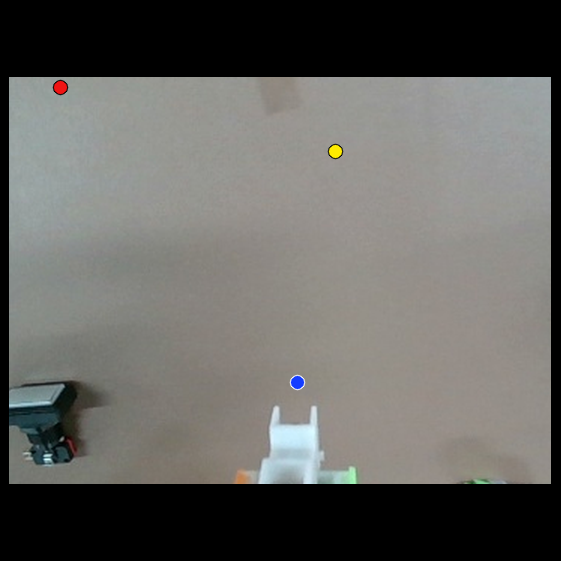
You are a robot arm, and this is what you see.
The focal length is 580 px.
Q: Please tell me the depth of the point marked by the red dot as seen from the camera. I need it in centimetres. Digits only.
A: 39.9
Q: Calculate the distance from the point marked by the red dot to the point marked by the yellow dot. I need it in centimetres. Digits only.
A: 18.1
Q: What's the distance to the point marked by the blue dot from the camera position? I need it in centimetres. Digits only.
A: 43.1
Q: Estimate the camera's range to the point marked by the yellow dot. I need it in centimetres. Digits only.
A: 39.2
